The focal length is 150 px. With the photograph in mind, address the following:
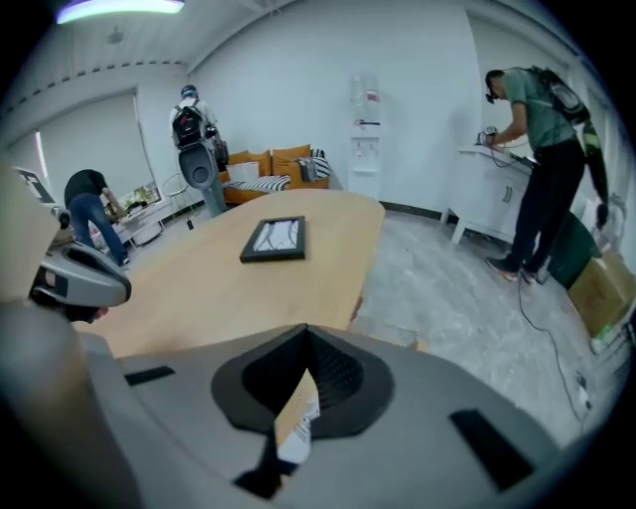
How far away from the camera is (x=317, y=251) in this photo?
0.260 meters

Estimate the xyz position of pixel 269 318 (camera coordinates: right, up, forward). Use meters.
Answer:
(-0.046, -0.074, 0.161)

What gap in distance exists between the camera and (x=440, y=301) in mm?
601

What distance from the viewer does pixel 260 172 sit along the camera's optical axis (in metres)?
1.731

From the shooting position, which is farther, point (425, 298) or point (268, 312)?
point (425, 298)

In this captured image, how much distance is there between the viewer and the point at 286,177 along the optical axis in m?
1.460

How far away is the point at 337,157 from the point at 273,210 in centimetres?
145.4

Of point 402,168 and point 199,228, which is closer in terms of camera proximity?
point 199,228

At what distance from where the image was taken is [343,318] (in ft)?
0.512

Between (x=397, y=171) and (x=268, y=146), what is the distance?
1.615m

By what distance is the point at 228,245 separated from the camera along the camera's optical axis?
298mm

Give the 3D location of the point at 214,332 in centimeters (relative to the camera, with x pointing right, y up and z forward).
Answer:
(-11.2, -9.2, 14.6)

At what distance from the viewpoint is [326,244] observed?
10.85 inches

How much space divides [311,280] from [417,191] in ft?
5.607

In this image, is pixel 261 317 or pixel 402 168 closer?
pixel 261 317

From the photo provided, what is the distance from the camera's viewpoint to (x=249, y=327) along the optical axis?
15.3 centimetres

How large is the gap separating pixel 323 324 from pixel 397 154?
171.6 cm
